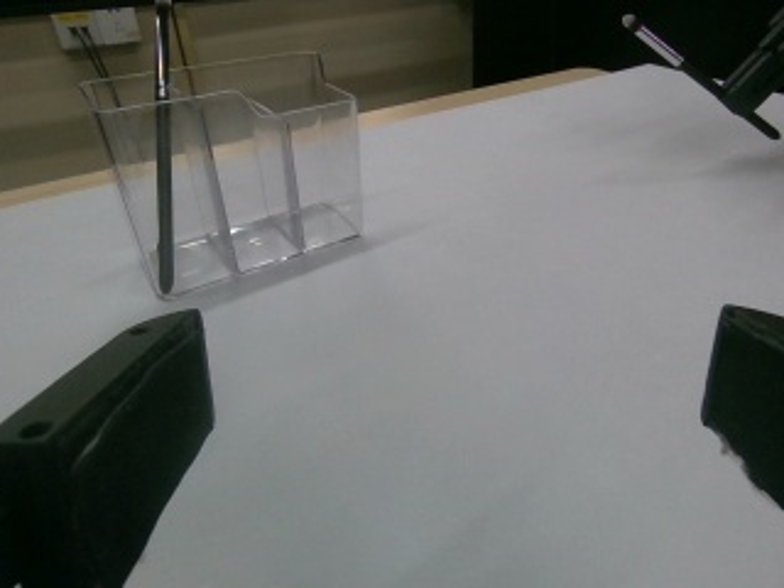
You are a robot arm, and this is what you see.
| object width the organizer at (265, 175) (metres) | 0.126 |
| viewer distance to the organizer at (265, 175) (metres) | 0.279 |
